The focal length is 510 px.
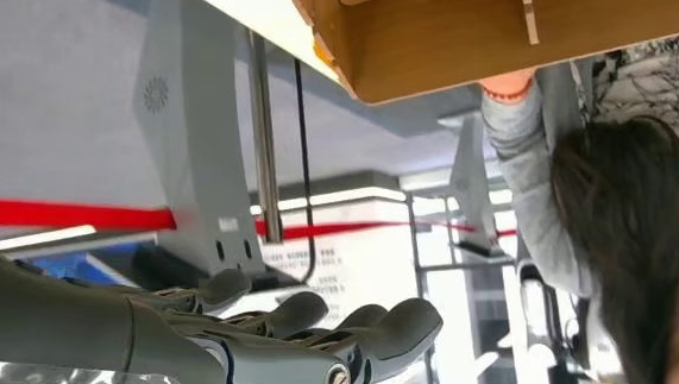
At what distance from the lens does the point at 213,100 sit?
4.117ft

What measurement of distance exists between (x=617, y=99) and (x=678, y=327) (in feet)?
0.981

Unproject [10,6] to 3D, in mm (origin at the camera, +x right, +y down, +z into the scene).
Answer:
(-1141, -646, 1657)

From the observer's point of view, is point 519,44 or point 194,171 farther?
point 194,171

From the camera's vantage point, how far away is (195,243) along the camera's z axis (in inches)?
44.77

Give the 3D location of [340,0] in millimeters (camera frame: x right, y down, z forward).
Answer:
(0, -106, 287)

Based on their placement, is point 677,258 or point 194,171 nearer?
point 677,258

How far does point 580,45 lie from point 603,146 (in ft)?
1.684

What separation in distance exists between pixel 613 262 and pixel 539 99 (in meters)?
0.234

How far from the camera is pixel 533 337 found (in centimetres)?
192.0

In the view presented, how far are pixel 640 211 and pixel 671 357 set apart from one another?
7.16 inches

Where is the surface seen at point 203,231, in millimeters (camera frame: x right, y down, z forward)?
(-310, 89, 1138)

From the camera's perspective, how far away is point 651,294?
2.233 ft

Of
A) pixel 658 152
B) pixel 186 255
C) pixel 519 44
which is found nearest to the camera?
pixel 519 44

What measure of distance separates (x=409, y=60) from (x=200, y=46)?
108.8 centimetres

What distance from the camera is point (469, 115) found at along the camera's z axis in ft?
12.173

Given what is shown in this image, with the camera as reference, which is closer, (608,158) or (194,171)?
(608,158)

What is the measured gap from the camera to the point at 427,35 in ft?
0.891

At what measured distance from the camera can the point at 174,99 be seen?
119.6cm

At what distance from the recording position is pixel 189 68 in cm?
120.7

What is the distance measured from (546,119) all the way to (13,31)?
1915 mm

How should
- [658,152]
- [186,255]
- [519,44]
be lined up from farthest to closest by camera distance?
1. [186,255]
2. [658,152]
3. [519,44]

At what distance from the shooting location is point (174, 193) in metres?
1.183
